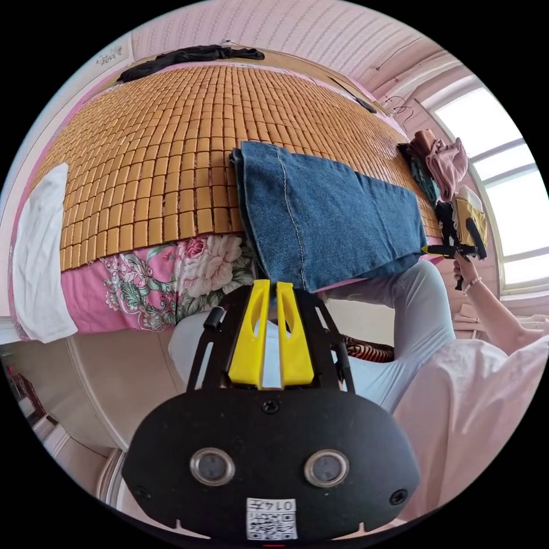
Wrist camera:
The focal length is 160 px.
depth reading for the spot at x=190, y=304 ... 23.2 centimeters
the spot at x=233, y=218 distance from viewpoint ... 23.7 centimeters
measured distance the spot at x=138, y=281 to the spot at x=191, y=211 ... 13.5 centimeters
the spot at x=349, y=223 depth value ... 27.3 centimeters
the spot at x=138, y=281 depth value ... 18.8 centimeters
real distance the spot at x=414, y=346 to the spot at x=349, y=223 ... 34.9 centimeters
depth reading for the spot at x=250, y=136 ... 26.4 centimeters
